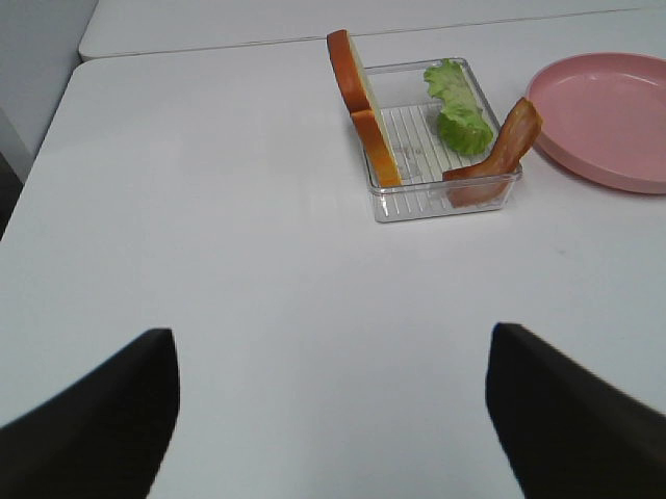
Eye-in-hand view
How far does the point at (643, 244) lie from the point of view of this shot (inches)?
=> About 17.7 in
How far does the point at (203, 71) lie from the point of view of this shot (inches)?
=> About 25.8 in
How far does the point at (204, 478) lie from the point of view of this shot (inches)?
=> About 13.3 in
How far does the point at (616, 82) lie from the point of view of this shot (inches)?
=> About 23.1 in
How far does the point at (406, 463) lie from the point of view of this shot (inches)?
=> About 13.3 in
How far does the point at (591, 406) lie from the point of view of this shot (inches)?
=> About 3.2 in
